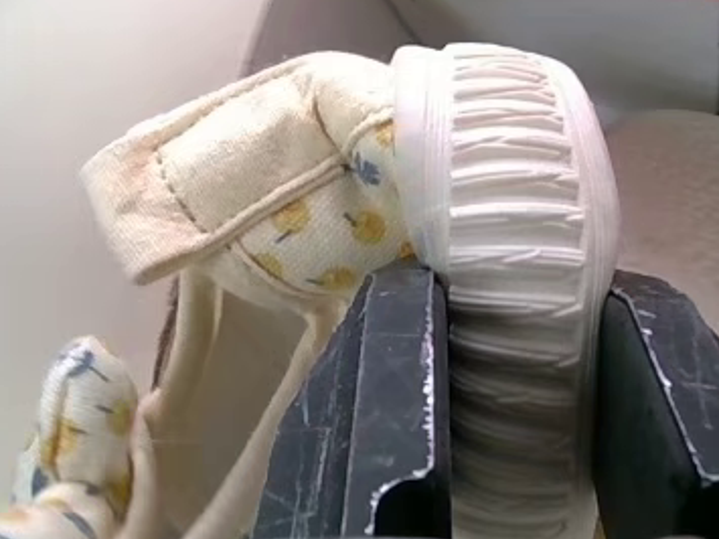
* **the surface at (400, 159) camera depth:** 9.0 centimetres
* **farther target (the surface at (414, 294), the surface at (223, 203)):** The surface at (223, 203)
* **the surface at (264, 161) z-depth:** 10.3 centimetres
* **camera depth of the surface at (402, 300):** 8.0 centimetres
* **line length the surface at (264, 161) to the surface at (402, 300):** 3.2 centimetres
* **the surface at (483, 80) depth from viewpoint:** 9.2 centimetres
